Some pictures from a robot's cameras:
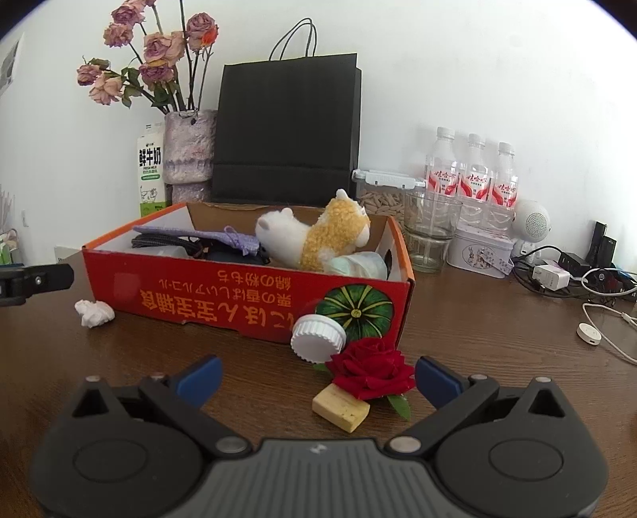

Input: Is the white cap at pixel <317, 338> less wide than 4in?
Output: yes
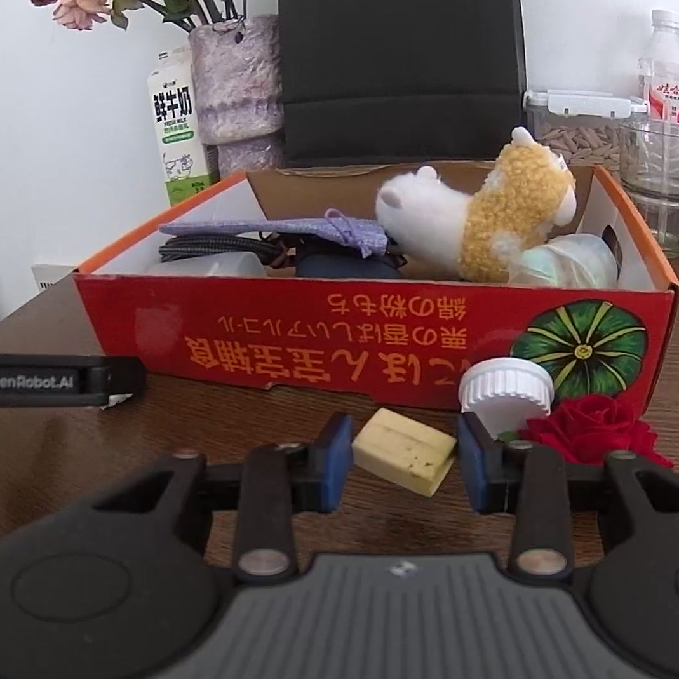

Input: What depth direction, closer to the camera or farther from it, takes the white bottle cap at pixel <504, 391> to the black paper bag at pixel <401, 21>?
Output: farther
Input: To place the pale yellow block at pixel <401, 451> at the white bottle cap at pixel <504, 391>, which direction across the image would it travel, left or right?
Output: right
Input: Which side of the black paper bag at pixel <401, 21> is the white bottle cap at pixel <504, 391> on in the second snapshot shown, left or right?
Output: right
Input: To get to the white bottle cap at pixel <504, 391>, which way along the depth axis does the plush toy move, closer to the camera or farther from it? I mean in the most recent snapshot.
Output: closer
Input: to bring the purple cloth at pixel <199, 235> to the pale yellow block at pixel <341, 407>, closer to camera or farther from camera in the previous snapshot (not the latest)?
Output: closer
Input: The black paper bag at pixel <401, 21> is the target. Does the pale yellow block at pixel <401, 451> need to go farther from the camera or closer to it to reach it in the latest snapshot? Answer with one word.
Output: farther
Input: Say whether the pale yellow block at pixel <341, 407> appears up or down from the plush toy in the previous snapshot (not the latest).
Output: down
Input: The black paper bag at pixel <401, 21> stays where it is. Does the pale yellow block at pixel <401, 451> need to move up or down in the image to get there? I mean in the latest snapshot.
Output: up
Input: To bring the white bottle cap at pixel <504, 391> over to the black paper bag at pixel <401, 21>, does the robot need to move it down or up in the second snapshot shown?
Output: up
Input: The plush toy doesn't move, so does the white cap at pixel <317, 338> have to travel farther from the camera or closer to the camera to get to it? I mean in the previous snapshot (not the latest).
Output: farther
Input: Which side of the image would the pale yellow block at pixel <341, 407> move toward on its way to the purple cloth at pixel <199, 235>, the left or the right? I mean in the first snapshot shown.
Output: left
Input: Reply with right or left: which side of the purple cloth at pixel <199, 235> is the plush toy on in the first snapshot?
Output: right
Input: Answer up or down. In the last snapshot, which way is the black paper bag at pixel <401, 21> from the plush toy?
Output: up
